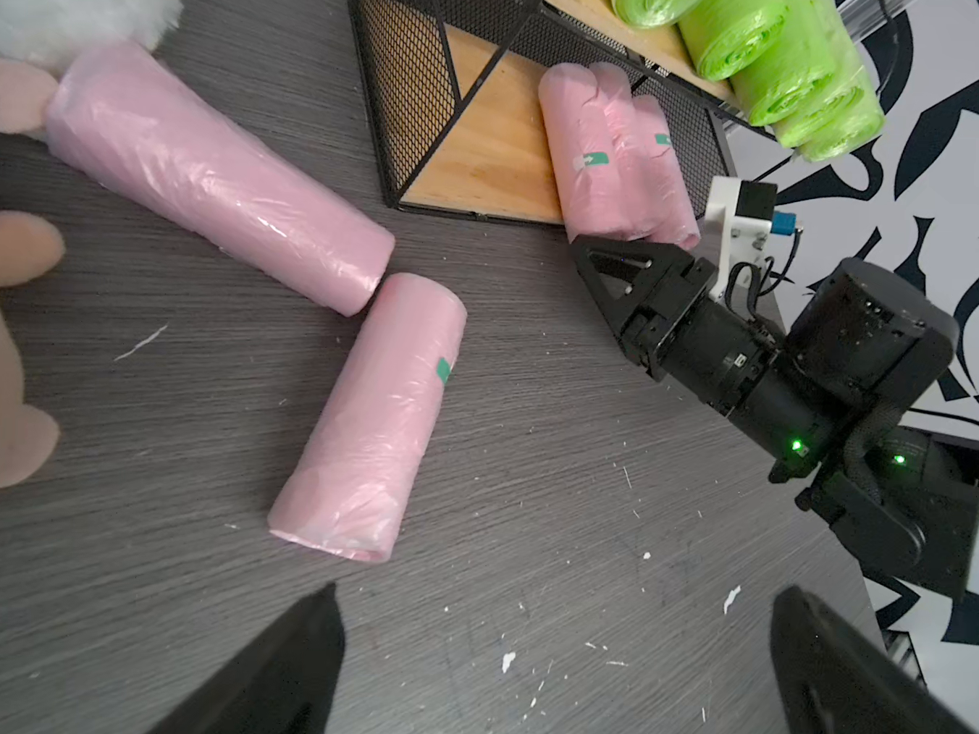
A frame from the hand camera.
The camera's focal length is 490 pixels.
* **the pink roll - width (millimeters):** 52
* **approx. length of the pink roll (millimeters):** 134
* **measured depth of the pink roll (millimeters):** 230
